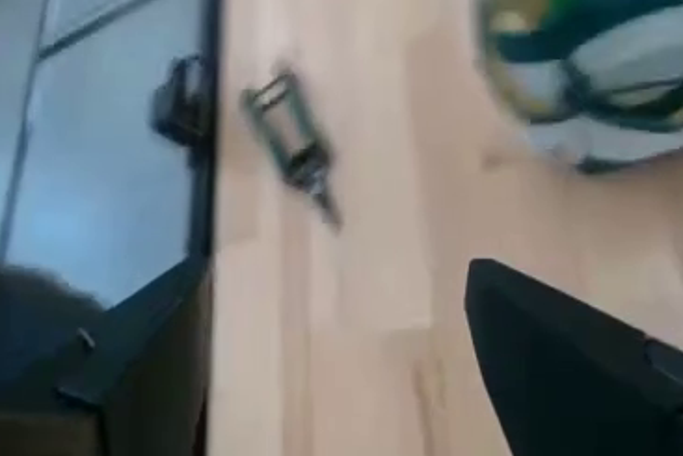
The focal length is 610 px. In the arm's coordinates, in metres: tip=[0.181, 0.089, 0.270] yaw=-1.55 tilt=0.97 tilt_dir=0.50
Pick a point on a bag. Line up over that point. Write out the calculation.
Bag: at (674, 54)
Where the gripper would land: (607, 414)
Error right in the image ~ 0.073 m
Error up in the image ~ 0.139 m
Image right, in the arm's axes = (cos(yaw), sin(yaw)) = (cos(-1.55), sin(-1.55)) = (0.021, -1.000)
Image up, in the arm's axes = (-sin(yaw), cos(yaw)) = (1.000, 0.021)
Move = error right * image right + error up * image up = 0.073 * (0.021, -1.000) + 0.139 * (1.000, 0.021) = (0.141, -0.070) m
Goal = tip + move = (0.181, 0.089) + (0.141, -0.070) = (0.322, 0.019) m
Distance to move = sqrt(0.141**2 + (-0.070)**2) = 0.157 m
Lined up before the move (within 0.02 m)? 0.157 >= 0.02, so no
